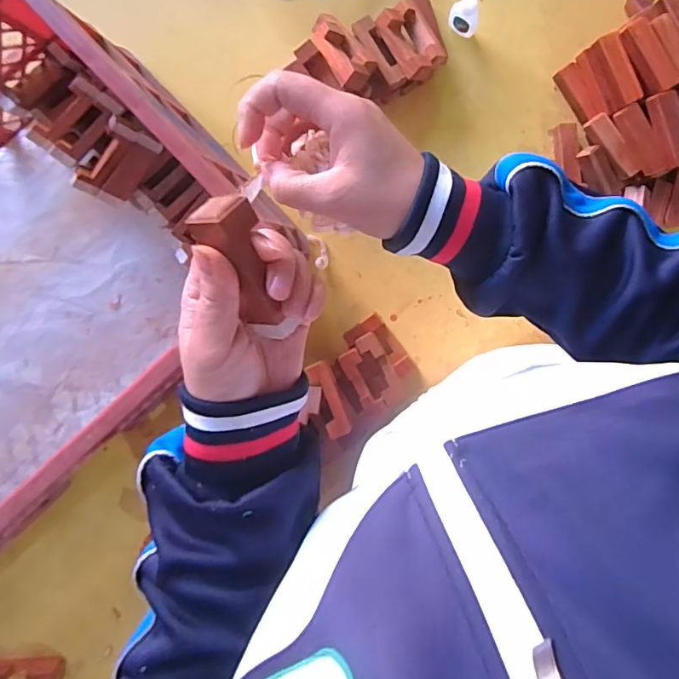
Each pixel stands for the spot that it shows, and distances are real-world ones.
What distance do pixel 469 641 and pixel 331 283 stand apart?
0.426 metres

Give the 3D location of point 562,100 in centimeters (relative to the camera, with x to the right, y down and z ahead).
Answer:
(26.1, -27.9, 51.6)

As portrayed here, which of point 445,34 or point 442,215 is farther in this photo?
point 445,34

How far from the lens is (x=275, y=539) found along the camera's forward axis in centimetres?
30.6

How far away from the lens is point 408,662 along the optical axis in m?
0.201

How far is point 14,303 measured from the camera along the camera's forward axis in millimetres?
602

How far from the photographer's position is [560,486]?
0.211 meters

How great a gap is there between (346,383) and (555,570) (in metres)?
0.383

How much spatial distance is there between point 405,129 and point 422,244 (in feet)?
1.150

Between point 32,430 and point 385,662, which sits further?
point 32,430

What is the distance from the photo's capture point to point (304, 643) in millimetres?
245

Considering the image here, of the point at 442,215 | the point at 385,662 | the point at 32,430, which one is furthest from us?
the point at 32,430

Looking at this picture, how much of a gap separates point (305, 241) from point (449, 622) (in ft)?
1.408

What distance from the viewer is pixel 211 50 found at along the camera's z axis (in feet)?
1.814

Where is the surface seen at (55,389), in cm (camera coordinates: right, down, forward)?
(-28.9, 4.2, 61.6)

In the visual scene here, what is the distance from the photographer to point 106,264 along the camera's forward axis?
588mm

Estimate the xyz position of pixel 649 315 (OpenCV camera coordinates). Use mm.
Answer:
(178, -14, 263)

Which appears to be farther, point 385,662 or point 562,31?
point 562,31

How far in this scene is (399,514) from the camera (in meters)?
0.250

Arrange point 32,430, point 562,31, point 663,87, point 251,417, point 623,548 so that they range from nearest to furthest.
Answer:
point 623,548
point 251,417
point 663,87
point 562,31
point 32,430

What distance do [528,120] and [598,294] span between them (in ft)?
1.186

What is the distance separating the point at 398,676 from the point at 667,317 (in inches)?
8.58

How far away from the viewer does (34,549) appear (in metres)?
0.662
